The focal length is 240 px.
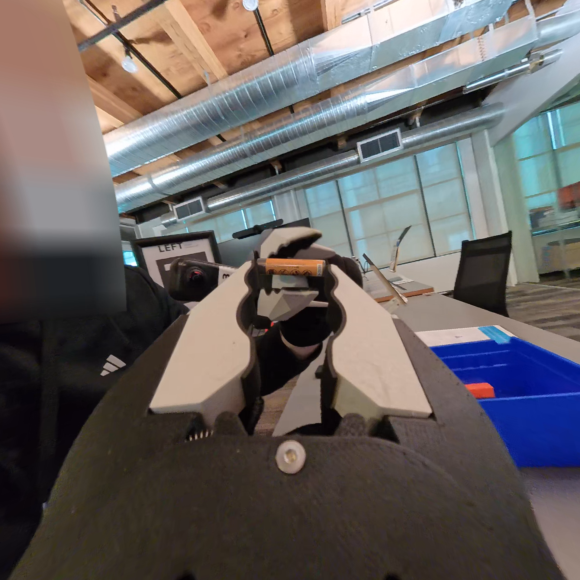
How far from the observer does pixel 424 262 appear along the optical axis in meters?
4.801

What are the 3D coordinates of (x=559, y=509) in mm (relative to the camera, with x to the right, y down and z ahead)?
(292, 237, 264)

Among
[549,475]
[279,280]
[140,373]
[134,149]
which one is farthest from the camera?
[134,149]

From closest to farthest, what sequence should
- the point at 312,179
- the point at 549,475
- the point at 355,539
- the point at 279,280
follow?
the point at 355,539 → the point at 279,280 → the point at 549,475 → the point at 312,179

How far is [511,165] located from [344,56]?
12.151ft

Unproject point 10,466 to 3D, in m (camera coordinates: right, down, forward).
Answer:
(-0.242, 0.152, 0.211)

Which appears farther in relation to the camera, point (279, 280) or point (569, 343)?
point (569, 343)

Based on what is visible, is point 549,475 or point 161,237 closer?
point 549,475

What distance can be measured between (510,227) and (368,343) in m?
5.657

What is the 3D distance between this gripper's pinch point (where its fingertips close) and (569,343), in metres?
0.869

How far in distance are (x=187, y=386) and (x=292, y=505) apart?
0.129 feet

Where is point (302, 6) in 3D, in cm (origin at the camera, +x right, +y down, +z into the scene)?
(11.8, -267.4, 229.5)

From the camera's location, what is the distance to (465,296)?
1525 mm

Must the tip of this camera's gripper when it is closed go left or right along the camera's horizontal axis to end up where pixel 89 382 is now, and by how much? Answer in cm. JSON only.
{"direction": "left", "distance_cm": 23.6}

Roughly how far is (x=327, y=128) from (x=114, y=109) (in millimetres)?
2463

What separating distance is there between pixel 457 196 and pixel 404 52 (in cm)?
318.9

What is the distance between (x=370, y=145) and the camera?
13.379ft

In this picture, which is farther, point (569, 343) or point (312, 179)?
point (312, 179)

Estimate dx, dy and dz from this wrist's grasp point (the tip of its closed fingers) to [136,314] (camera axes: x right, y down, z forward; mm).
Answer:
(-235, 52, 220)

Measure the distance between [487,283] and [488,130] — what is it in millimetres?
4457

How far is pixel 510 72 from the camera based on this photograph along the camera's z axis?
2.829 m

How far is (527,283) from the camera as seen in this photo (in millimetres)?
4041

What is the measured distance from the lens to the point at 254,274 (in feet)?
0.417

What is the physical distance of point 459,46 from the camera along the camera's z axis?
8.527 feet

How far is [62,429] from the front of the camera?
0.253 m

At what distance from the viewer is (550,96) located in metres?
2.951

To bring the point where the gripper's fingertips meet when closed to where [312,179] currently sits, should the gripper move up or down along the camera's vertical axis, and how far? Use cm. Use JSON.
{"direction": "up", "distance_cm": 204.9}
